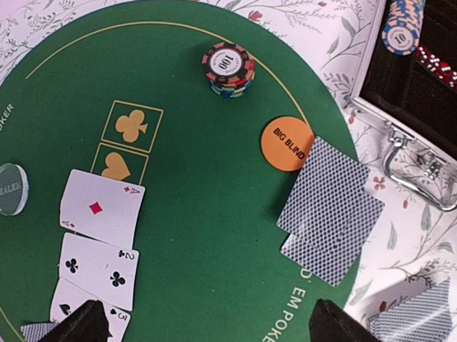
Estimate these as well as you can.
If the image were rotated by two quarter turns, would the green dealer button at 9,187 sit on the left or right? right
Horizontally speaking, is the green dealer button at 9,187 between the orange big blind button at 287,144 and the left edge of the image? yes
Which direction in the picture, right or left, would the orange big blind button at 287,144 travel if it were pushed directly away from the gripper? right
